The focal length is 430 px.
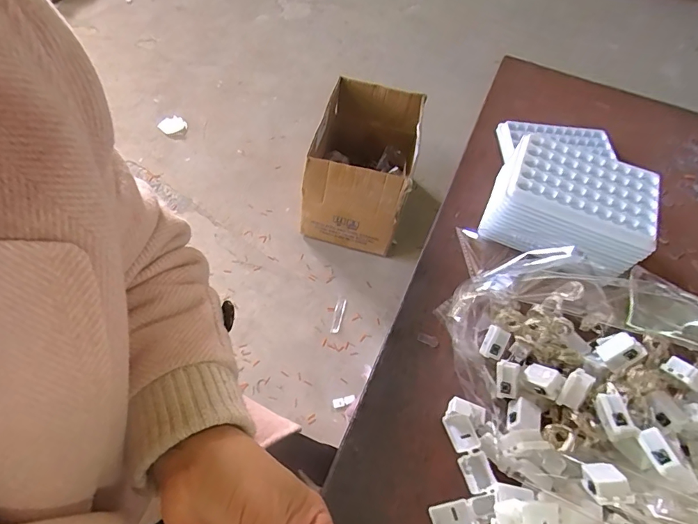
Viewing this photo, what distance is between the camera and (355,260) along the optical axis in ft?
4.283

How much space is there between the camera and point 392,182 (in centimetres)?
105.6

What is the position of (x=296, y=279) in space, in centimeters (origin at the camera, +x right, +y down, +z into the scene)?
(-15.1, 4.9, 122.1)

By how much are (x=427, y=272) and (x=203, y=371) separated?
233mm

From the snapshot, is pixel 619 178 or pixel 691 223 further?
pixel 691 223

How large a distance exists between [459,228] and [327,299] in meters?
0.769

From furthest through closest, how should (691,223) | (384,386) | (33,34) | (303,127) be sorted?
(303,127), (691,223), (384,386), (33,34)

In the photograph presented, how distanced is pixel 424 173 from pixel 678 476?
4.284ft

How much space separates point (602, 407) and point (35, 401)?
13.26 inches

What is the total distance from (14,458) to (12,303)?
0.226ft

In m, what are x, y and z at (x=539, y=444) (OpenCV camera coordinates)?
(0.126, 0.122, 0.296)

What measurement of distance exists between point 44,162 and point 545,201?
385mm

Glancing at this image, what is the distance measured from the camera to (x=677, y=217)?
1.658 feet

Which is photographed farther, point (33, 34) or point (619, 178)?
point (619, 178)

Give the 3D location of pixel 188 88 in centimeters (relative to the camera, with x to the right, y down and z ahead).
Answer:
(-64.7, -69.4, 168.2)

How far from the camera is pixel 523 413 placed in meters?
0.324

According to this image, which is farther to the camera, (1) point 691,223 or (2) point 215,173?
(2) point 215,173

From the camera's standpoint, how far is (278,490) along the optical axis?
0.751 ft

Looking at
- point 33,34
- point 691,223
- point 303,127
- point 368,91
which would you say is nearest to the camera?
point 33,34

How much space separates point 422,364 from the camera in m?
0.371

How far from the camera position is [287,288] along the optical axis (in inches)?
47.42

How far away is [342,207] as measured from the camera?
116.3 centimetres

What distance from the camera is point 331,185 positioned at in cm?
112.2
